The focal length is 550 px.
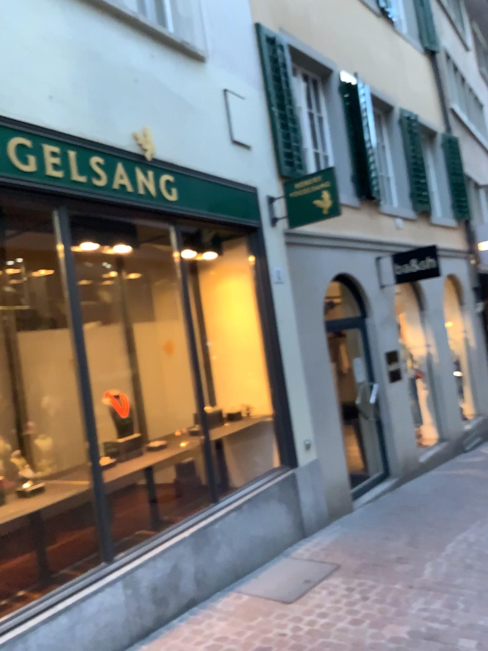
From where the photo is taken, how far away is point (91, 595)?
3.03 metres

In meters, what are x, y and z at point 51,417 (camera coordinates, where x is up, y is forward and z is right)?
(-0.70, 3.90, -1.37)

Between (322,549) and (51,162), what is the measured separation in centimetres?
379

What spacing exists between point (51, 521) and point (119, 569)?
1318mm

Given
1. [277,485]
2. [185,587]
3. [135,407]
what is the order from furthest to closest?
[277,485], [135,407], [185,587]

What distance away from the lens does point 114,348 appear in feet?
14.2

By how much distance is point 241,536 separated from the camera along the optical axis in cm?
423

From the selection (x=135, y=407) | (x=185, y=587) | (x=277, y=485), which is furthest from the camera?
(x=277, y=485)

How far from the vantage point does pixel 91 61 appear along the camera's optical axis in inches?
144

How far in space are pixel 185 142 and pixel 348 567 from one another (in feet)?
11.9

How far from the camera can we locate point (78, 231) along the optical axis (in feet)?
11.5

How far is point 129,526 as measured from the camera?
4281 millimetres

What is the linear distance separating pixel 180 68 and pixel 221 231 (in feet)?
4.51

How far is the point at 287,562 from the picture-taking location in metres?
4.52

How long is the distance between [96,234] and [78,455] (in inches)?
65.2

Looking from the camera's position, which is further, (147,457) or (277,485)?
(277,485)

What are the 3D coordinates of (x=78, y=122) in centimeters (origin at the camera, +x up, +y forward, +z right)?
(126, 349, -105)

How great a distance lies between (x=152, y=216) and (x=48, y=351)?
1.21 metres

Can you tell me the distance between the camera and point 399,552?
14.9 feet

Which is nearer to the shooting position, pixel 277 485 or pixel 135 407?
pixel 135 407

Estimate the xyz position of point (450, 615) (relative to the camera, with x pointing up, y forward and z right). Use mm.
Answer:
(-1799, 3309, 1255)

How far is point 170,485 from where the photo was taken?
183 inches
